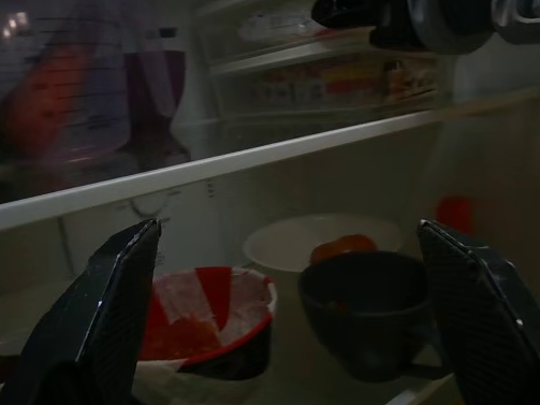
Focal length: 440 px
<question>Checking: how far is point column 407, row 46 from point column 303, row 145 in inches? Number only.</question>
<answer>4.0</answer>
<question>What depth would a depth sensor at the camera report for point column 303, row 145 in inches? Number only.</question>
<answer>7.5</answer>
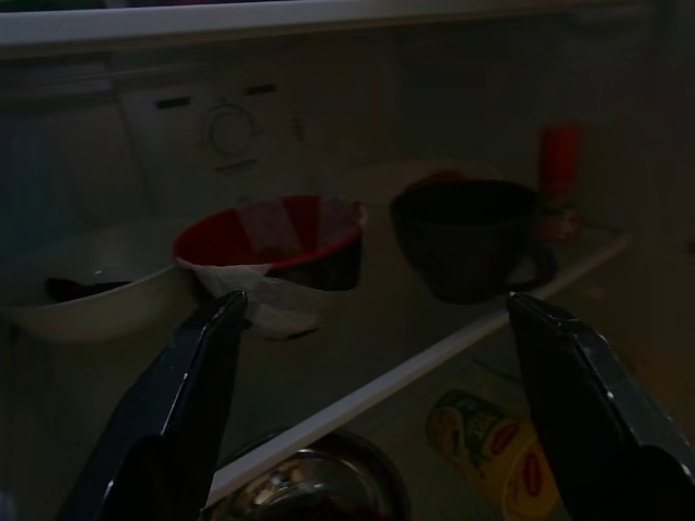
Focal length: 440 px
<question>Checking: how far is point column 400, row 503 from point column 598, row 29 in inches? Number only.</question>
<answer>15.8</answer>
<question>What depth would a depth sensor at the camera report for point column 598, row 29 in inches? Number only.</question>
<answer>13.6</answer>
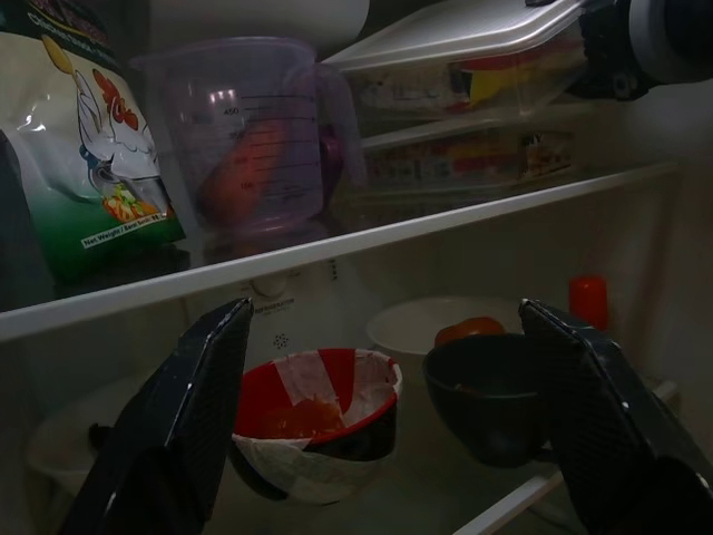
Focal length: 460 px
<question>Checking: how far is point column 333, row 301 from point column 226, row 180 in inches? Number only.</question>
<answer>11.8</answer>
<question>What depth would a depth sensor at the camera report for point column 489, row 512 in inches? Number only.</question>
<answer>10.0</answer>
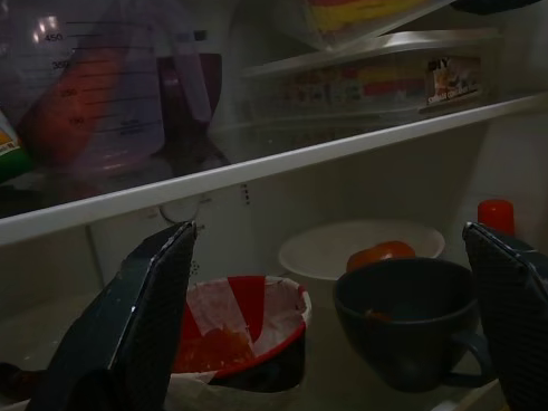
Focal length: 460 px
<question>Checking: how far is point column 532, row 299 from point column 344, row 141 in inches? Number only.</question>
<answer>5.2</answer>
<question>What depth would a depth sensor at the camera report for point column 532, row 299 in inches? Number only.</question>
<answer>2.9</answer>
